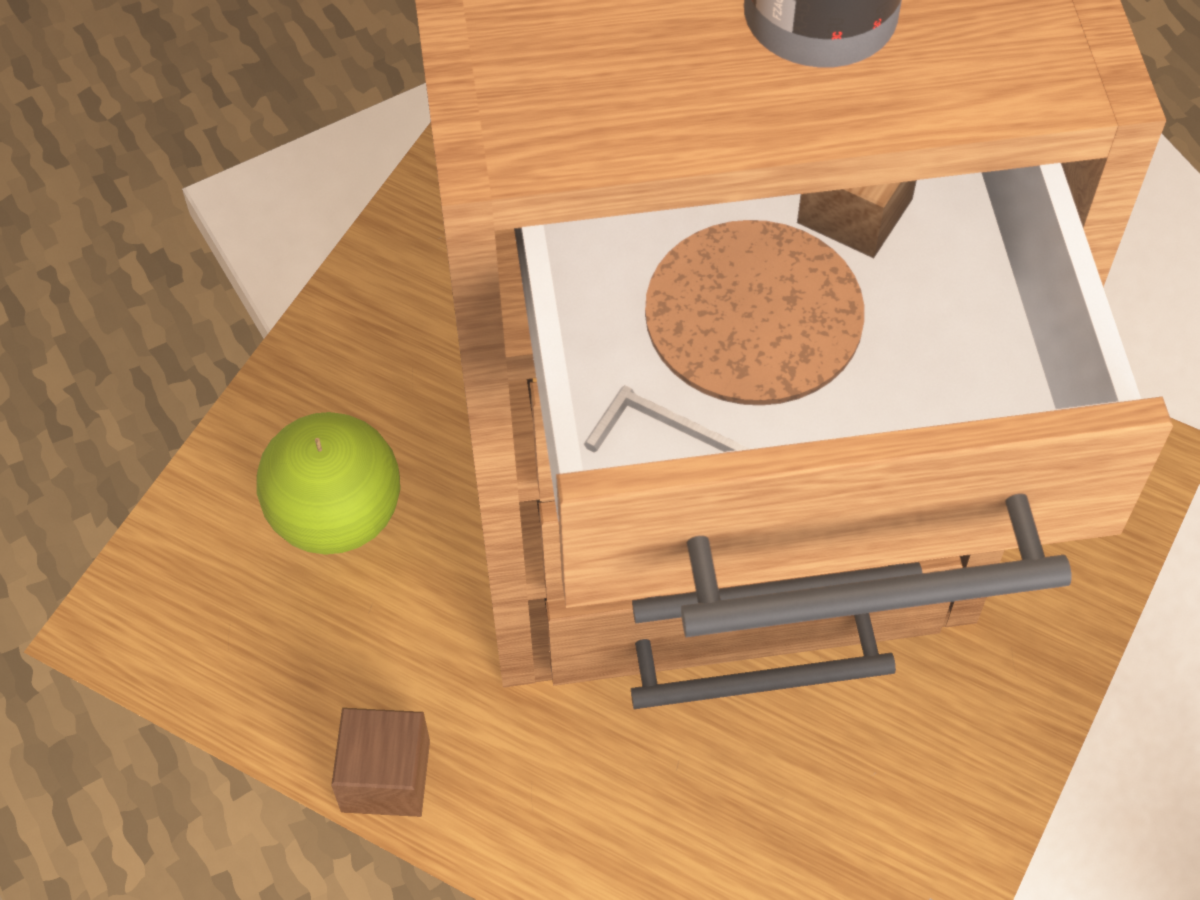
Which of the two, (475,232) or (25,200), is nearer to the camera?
(475,232)

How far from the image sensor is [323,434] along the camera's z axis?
102.8 centimetres

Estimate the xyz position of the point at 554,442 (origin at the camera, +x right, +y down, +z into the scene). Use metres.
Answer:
(-0.016, -0.003, 0.664)

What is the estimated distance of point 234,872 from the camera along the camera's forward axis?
1.693 meters

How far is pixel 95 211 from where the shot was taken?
2071mm

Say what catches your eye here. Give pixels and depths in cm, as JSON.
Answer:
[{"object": "coaster", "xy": [754, 312], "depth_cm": 75.8}, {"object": "cube", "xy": [381, 762], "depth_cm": 96.3}]

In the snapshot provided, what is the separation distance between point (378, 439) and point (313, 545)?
0.067 metres

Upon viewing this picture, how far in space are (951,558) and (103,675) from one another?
1.502 feet

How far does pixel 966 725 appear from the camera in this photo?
1.016 metres

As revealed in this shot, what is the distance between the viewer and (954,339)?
2.480 feet

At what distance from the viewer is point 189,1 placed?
2.228m

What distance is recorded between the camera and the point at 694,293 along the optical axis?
0.763 m

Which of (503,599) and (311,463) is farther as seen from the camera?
(311,463)

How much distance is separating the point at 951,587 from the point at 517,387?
0.912ft

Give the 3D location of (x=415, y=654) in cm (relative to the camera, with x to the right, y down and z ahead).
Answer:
(-10.1, 11.2, 104.0)

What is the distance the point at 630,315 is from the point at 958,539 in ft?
0.530

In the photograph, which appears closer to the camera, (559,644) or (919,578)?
(919,578)

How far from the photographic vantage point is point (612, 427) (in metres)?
0.733
